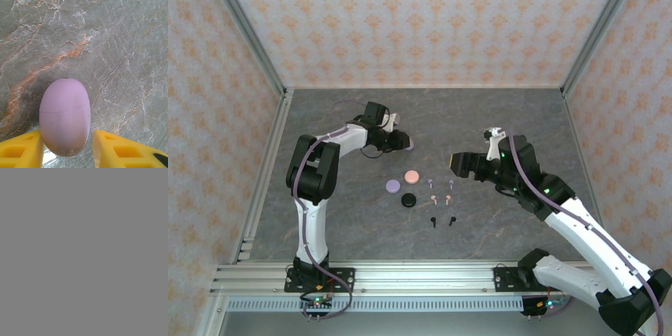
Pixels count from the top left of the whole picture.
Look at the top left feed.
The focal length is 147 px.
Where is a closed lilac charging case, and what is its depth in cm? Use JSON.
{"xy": [65, 112], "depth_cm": 7.5}
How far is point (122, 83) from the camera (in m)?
0.158
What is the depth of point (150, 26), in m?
0.185
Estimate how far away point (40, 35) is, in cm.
10.3
